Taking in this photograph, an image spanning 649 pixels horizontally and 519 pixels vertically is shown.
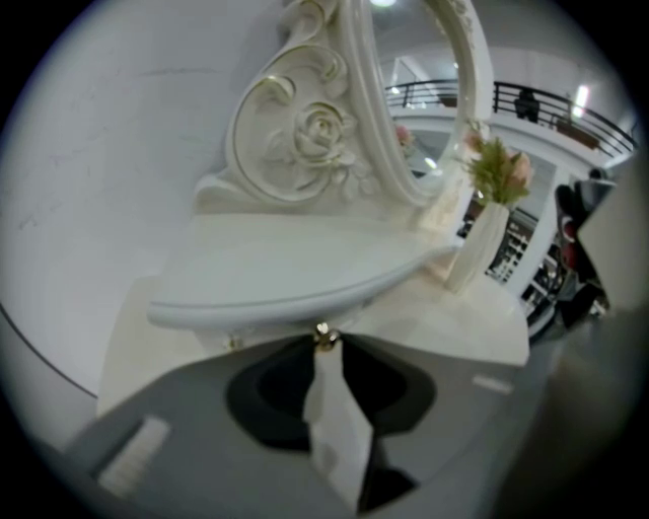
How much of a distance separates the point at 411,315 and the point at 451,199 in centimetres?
43.4

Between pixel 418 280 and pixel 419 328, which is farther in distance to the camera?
pixel 418 280

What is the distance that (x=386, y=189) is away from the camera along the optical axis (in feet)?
0.780

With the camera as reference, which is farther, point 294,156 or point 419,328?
point 419,328

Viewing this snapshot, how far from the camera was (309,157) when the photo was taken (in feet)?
0.461

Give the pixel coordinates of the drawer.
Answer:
(269, 329)

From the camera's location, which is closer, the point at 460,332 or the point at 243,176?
the point at 243,176

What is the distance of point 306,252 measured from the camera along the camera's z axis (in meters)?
0.107

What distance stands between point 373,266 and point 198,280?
0.352 feet

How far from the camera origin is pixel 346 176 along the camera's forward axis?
0.188 meters

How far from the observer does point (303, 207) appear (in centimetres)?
18.1

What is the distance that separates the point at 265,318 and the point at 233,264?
3.9 centimetres

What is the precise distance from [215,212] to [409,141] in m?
0.471

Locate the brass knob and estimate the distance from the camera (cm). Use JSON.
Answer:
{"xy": [325, 336], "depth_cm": 10.3}

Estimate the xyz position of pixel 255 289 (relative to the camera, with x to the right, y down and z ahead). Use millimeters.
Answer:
(-32, 14, 65)

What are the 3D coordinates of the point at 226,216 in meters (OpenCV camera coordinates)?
(-0.100, -0.044, 0.137)

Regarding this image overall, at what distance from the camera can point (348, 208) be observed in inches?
8.67

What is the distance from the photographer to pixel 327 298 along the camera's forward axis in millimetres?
74

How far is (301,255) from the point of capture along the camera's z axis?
10.2 cm
